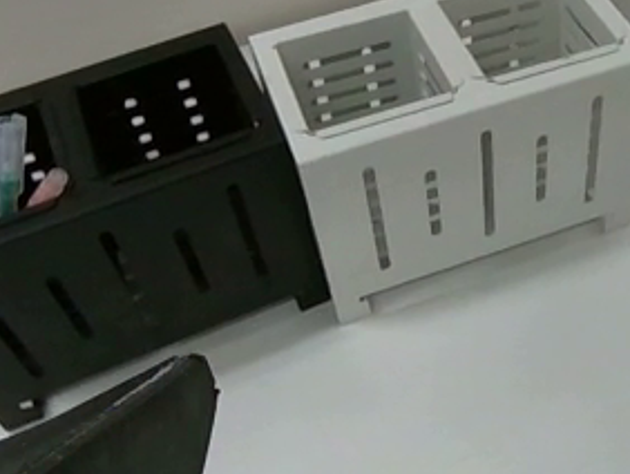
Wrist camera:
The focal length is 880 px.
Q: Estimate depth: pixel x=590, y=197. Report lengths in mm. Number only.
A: 486
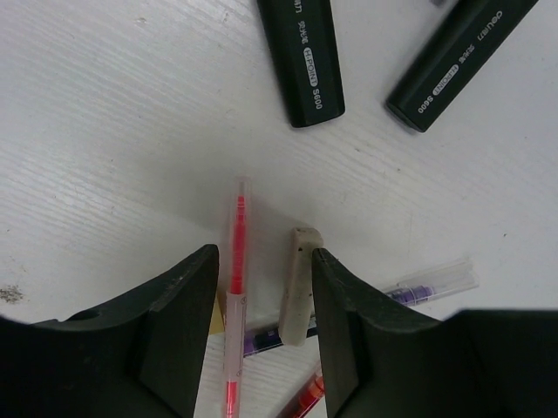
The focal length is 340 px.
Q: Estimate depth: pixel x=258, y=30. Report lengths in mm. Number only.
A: 132
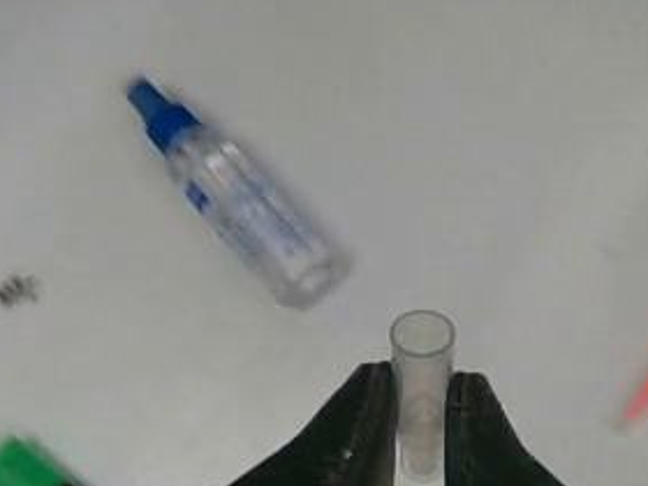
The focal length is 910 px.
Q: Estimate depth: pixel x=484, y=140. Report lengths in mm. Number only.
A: 422
